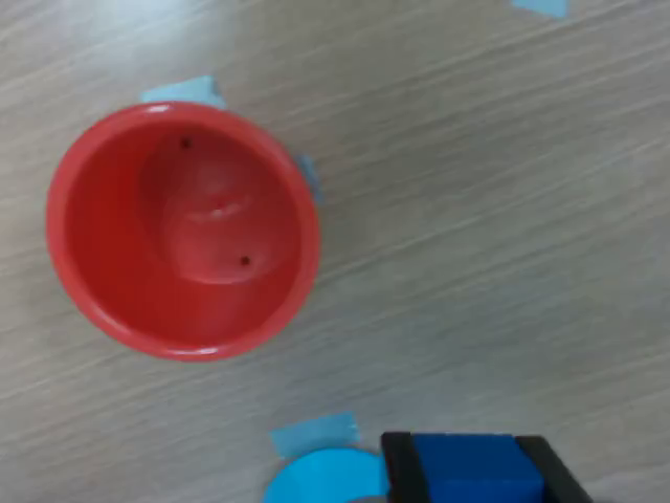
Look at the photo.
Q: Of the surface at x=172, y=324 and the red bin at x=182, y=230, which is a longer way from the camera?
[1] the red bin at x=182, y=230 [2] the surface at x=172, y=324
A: [1] the red bin at x=182, y=230
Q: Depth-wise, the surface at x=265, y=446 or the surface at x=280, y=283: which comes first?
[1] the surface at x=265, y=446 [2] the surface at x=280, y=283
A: [2] the surface at x=280, y=283
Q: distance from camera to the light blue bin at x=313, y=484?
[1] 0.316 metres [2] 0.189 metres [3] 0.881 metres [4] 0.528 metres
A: [1] 0.316 metres
